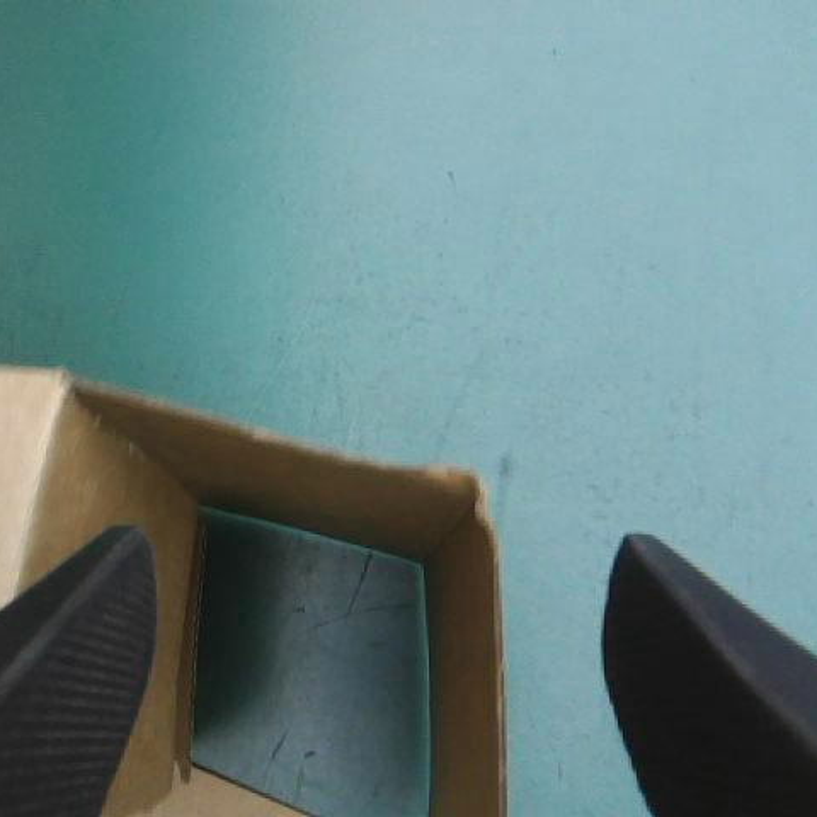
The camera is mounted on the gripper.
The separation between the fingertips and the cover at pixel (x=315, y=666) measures 25 cm.
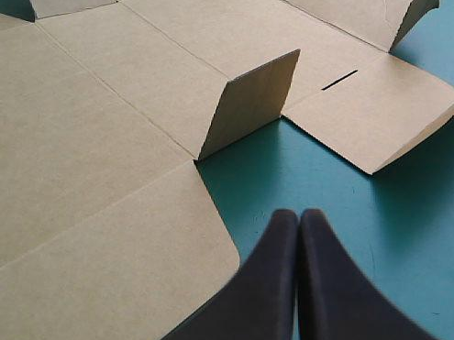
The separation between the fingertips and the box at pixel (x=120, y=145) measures 27 cm.
